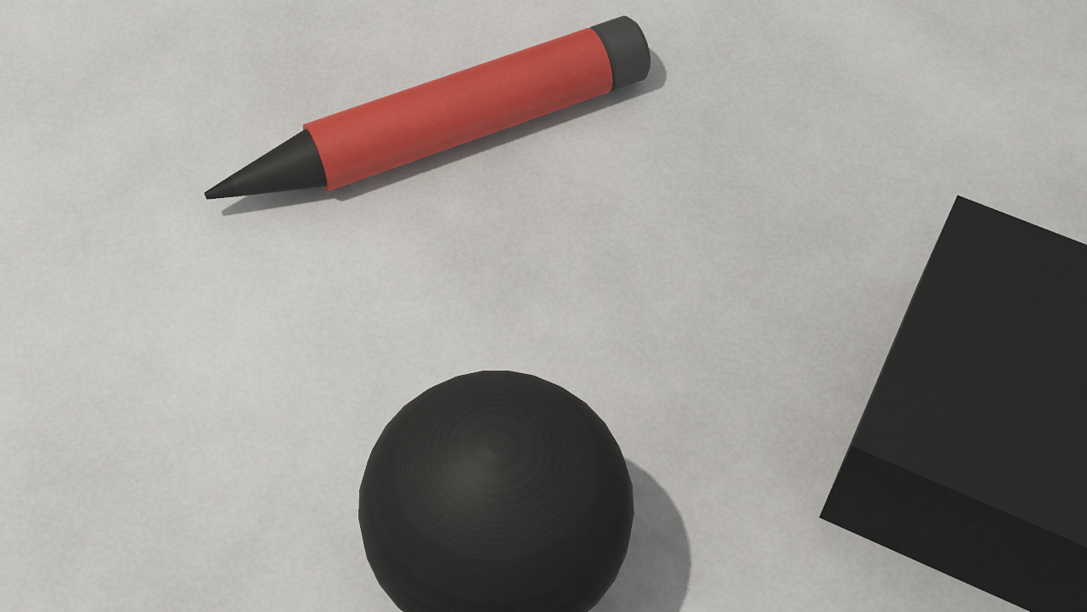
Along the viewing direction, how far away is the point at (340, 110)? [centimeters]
27.3 cm
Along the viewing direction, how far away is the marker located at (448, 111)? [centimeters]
25.8 cm
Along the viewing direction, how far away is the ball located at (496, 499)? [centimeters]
18.9 cm
